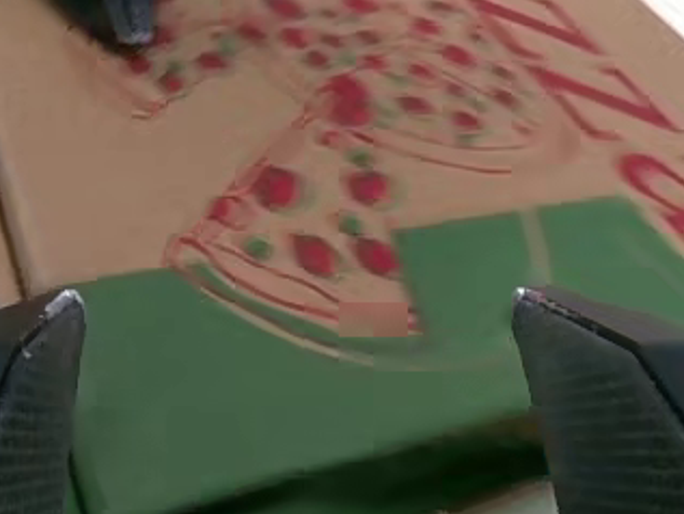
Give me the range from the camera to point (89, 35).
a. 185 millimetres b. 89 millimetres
a
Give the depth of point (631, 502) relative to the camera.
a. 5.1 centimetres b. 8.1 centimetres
b
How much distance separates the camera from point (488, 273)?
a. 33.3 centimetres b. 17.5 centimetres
b
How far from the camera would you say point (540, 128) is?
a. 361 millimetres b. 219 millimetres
b
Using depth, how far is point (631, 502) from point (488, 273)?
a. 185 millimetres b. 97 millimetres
b
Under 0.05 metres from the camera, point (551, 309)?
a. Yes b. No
b
